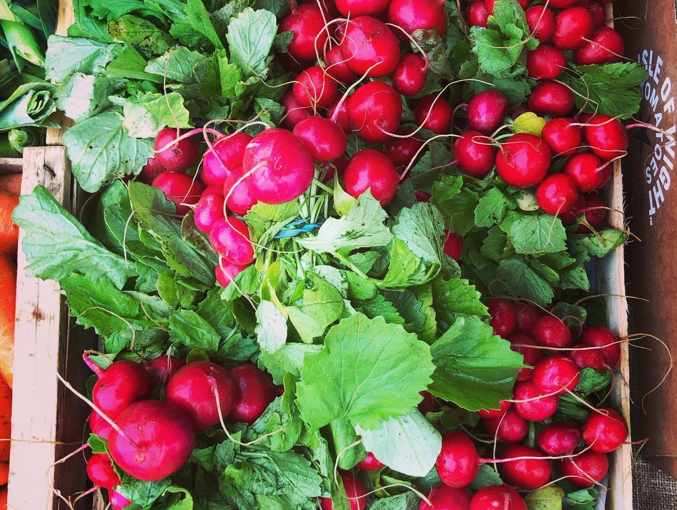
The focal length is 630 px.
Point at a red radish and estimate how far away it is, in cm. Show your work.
Location: (152, 440)
Opposite edges: (115, 462), (188, 419)
Size in the image = sqrt((188 - 115)^2 + (462 - 419)^2) = 85 px
True size ≈ 4.2 cm
Distance from the camera = focal length * true size / size in the image = 630 * 4.2 / 85 = 31.1 cm
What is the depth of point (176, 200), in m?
0.376
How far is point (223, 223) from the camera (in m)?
0.330
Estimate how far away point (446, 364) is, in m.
0.348
